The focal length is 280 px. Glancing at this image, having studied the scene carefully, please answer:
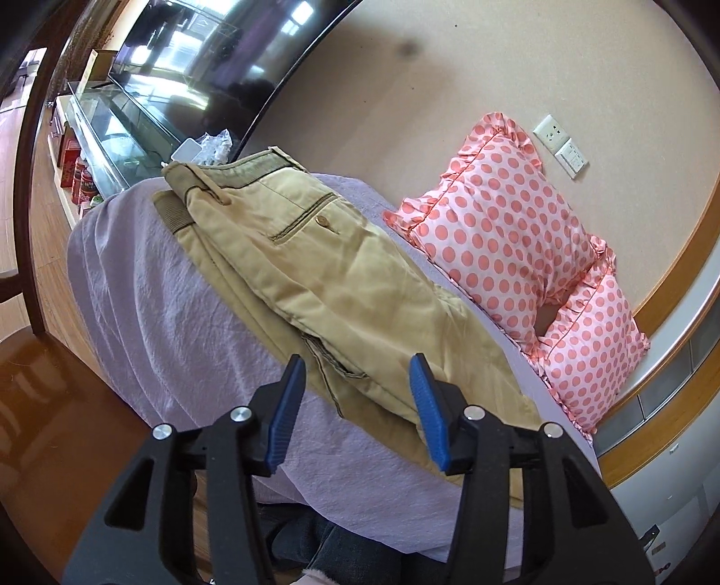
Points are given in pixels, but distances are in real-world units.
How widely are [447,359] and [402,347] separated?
5.8cm

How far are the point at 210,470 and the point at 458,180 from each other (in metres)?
0.63

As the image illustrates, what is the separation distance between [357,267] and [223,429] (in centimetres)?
17.3

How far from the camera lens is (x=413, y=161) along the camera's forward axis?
0.65 metres

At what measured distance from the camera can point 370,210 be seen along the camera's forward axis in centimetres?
47.6

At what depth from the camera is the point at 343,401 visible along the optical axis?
14.2 centimetres

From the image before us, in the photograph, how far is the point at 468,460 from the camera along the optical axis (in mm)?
62

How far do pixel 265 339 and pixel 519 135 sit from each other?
749 mm

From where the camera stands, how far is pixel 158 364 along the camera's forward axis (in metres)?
0.17

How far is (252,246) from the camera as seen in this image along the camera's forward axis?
14.3cm

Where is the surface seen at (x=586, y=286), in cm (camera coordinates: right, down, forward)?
(63.1, -1.9, 57.8)

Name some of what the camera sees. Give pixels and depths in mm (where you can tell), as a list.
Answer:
- TV (225,50)
- dark chair (27,387)
- lavender bed (149,324): 164 mm

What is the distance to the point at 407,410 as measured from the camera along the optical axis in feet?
0.46

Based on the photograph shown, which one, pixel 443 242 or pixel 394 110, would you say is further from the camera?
pixel 394 110

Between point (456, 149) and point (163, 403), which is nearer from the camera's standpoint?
point (163, 403)

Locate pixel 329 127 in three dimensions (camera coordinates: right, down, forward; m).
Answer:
(-0.084, -0.467, 0.674)

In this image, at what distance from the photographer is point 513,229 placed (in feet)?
1.72

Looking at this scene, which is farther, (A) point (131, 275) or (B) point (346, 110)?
(B) point (346, 110)
